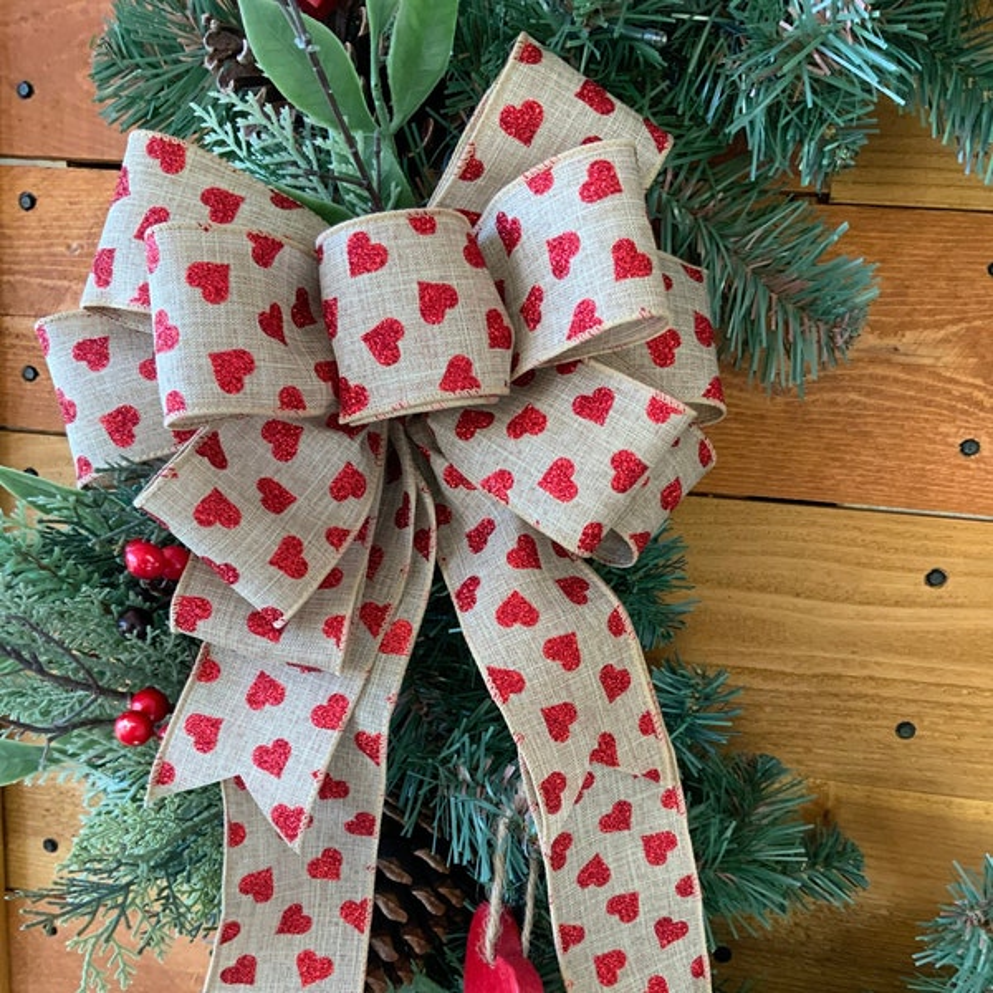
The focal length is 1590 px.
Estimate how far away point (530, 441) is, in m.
0.516
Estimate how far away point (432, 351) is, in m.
0.489
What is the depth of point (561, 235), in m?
0.492
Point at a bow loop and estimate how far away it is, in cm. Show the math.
Position in the image: (576, 255)
Endpoints: (575, 149), (578, 356)
Apparent span = √((578 - 575)² + (356 - 149)²) = 207 px
Actual span ≈ 6.4 cm
Distance from the camera = focal length · actual span / apparent span = 1590 · 6.4 / 207 = 49.2 cm
